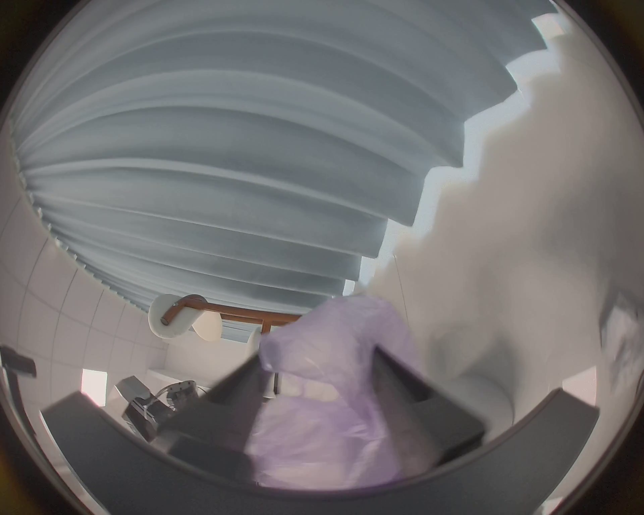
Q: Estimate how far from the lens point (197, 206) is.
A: 463 mm
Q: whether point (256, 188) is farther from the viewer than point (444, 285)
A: yes
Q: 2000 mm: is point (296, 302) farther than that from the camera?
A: no
